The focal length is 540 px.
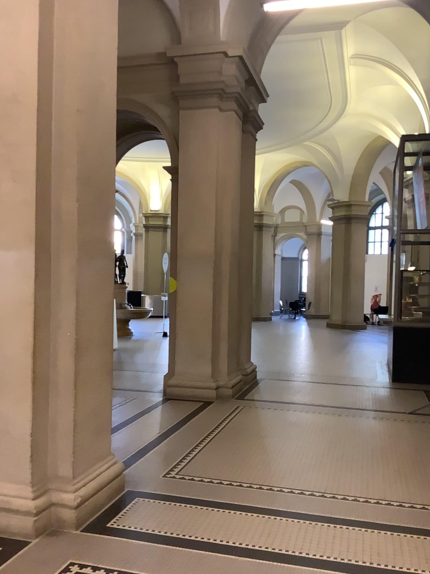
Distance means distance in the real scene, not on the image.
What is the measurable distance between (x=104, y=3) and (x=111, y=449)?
11.6ft

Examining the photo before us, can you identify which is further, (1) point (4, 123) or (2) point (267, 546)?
(1) point (4, 123)

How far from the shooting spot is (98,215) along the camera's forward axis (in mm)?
3692

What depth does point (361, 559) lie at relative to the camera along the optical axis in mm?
3082

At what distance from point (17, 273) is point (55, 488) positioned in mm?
1378

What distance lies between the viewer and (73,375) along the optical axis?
3.52m

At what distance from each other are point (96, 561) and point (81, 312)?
150 centimetres

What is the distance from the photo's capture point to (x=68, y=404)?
3.49 metres

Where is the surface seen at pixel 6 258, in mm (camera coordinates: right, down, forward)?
(-1315, -179, 3449)

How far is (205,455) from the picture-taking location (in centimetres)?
479

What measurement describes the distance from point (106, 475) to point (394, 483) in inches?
87.1

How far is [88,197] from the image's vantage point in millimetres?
3606

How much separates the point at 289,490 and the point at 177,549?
1.19 meters

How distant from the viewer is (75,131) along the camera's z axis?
3.54 metres

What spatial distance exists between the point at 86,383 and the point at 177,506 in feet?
3.52

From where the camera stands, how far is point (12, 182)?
3.43 m

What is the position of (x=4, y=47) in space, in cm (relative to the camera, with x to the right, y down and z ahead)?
(-131, -150, 342)

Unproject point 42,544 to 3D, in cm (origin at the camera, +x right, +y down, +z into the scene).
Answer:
(-102, 152, 320)

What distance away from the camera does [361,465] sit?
459 cm
